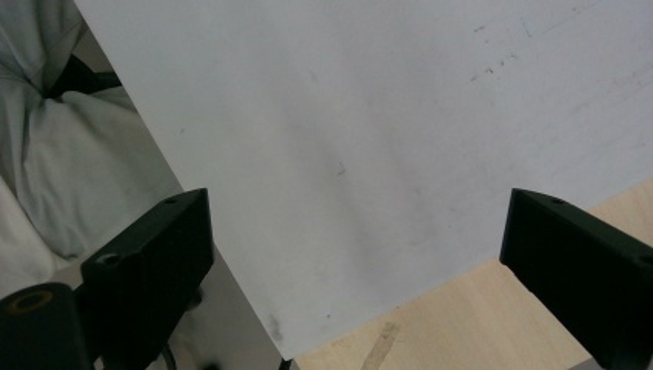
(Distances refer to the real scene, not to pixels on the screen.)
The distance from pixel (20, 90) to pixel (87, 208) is 15.2 centimetres.
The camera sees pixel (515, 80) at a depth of 22.1 centimetres.
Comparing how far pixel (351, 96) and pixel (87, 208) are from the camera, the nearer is pixel (351, 96).
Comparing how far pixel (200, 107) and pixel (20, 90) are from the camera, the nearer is pixel (200, 107).
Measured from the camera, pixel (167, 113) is 22.1 centimetres away.
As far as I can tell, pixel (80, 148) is 34.3 centimetres from the camera.
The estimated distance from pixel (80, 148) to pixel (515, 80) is 40.0 centimetres.
